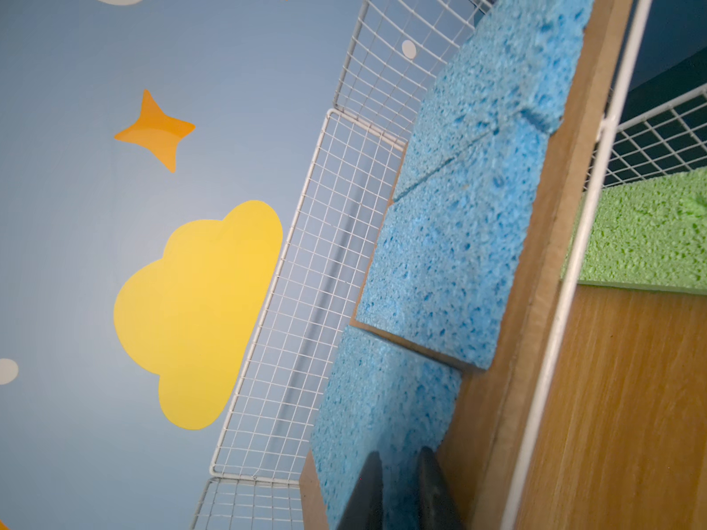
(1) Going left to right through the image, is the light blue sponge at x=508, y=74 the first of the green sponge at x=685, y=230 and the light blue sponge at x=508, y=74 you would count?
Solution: yes
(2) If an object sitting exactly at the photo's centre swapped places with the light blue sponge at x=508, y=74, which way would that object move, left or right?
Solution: right
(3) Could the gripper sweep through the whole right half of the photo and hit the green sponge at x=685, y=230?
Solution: yes
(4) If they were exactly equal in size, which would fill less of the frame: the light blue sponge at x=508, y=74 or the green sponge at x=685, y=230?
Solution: the green sponge
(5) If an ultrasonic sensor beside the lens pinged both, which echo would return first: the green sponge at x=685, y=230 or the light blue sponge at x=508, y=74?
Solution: the light blue sponge
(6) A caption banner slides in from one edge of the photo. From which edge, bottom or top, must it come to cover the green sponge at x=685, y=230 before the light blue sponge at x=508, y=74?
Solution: bottom
